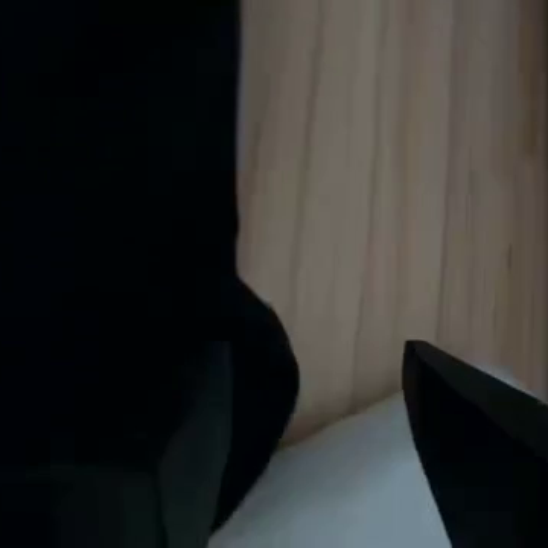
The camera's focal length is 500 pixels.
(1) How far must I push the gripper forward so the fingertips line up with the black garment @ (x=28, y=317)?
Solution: Roughly 2.9 cm
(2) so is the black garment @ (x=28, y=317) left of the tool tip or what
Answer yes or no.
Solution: Yes
